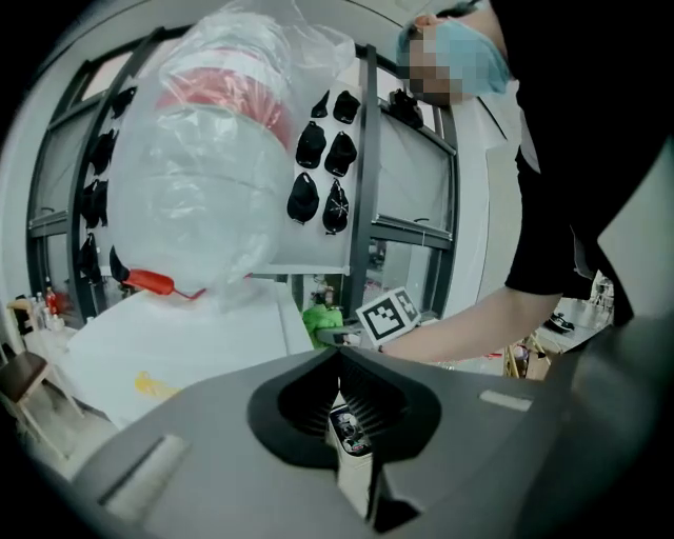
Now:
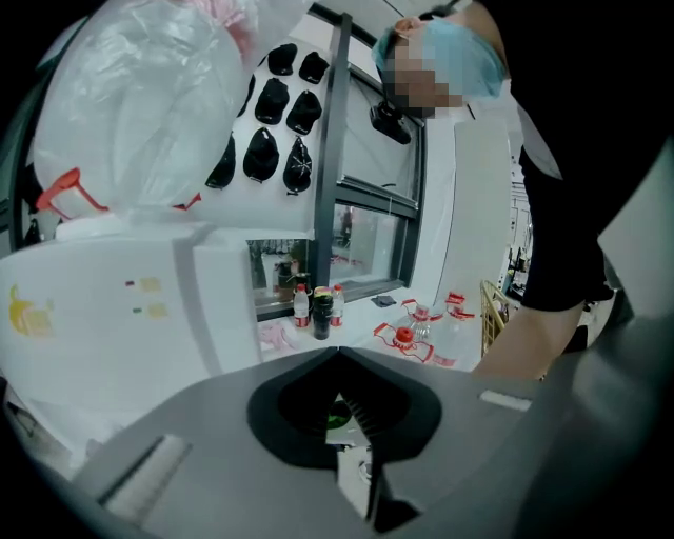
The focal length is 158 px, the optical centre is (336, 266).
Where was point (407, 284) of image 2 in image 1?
[439, 316]
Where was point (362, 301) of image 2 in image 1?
hidden
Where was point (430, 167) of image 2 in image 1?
[463, 197]
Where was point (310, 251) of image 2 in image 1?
[344, 285]
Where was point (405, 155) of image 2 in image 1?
[438, 187]
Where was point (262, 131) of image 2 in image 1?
[303, 175]
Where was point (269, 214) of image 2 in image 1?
[309, 251]
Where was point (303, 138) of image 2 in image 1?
[340, 180]
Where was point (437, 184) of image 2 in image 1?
[471, 214]
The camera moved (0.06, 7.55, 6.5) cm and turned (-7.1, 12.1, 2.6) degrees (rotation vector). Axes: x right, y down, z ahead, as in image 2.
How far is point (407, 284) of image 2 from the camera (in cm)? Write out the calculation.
In image 1: (439, 316)
Lens distortion: too large to triangulate
Depth by eye: about 130.1 cm
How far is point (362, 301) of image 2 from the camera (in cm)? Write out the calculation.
In image 1: hidden, so can't triangulate
Depth by eye: about 99.4 cm
